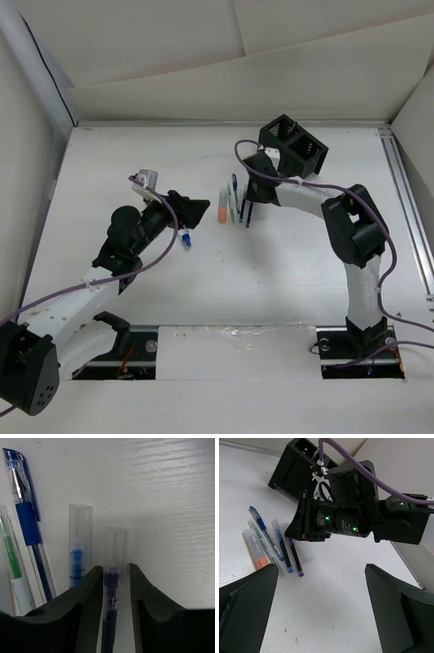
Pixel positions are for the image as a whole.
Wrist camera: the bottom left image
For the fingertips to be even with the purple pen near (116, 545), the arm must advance 1.5 centimeters.
